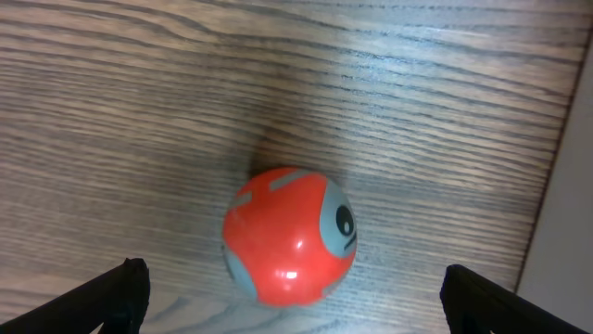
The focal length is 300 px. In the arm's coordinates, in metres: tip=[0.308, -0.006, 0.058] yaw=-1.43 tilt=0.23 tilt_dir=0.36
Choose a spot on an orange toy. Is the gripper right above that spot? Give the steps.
Orange toy: pixel (289, 231)
Going straight down, the gripper lands at: (297, 257)
Error right in the picture: about -0.003 m
Error up in the picture: about 0.008 m
Picture right, in the arm's axes = (cos(yaw), sin(yaw)) = (cos(-1.43), sin(-1.43)) = (0.140, -0.990)
Picture up, in the arm's axes = (-sin(yaw), cos(yaw)) = (0.990, 0.140)
Move = error right * picture right + error up * picture up = -0.003 * (0.140, -0.990) + 0.008 * (0.990, 0.140) = (0.007, 0.004) m
Target = tip + move = (0.308, -0.006) + (0.007, 0.004) = (0.315, -0.002) m
Distance to move = sqrt(0.007^2 + 0.004^2) = 0.008 m
Lined up (within 0.02 m)? 0.008 < 0.02, so yes
